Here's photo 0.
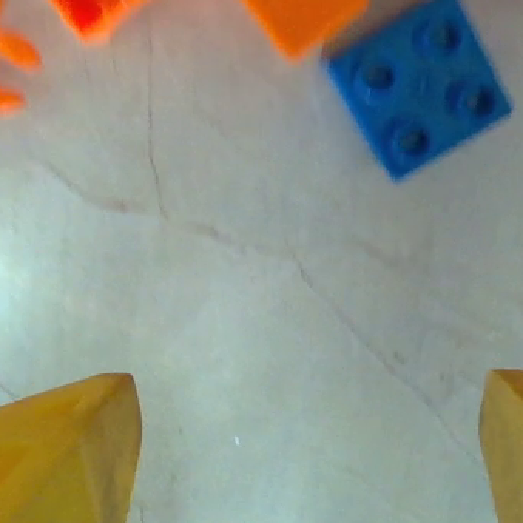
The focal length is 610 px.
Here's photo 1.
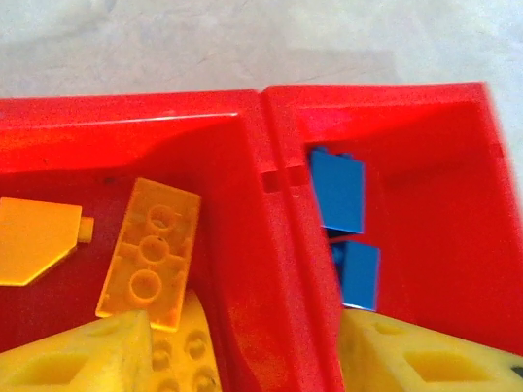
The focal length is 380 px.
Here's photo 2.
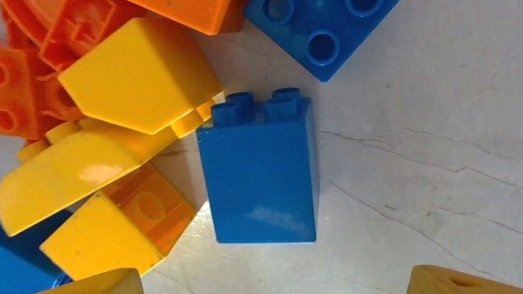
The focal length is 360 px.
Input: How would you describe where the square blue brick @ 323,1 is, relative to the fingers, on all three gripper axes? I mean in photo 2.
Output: right 0.013 m, up 0.067 m and forward 0.034 m
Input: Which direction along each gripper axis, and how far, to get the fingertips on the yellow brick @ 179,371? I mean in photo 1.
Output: left 0.027 m, down 0.067 m and forward 0.041 m
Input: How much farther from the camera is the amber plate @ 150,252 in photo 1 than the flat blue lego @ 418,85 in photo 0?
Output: 0.024 m
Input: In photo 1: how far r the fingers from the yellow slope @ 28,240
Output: 0.095 m
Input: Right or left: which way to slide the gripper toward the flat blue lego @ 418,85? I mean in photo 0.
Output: right
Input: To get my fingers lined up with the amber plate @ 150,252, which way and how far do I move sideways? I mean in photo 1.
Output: left 0.038 m
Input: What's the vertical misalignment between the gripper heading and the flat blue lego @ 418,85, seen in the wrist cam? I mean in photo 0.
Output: up 0.032 m
